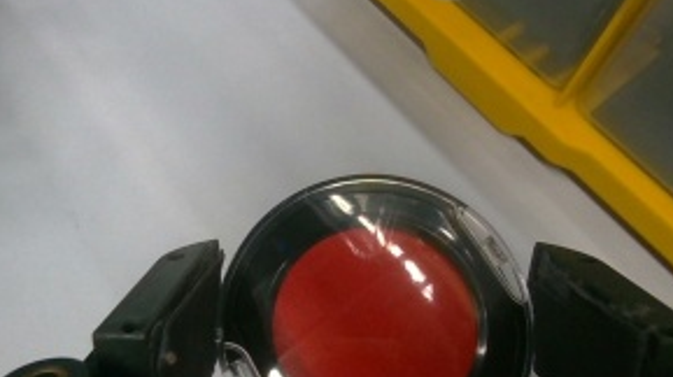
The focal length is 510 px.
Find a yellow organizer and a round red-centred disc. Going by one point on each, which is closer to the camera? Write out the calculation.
Yellow organizer: pixel (539, 105), depth ~ 20.5 cm
Round red-centred disc: pixel (376, 315), depth ~ 8.3 cm
Compare the depths: 8.3 < 20.5
Answer: round red-centred disc
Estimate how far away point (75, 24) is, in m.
0.253
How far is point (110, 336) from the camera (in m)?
0.064
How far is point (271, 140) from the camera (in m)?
0.228
